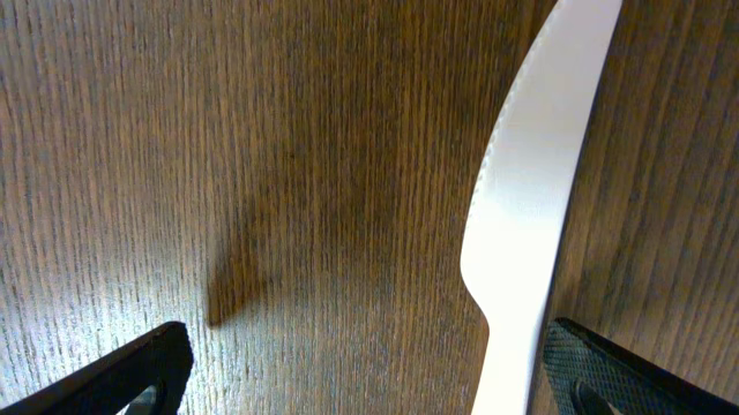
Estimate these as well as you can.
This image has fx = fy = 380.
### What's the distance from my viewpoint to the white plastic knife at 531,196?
92 millimetres

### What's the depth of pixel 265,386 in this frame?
110 millimetres

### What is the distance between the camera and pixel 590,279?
98 millimetres

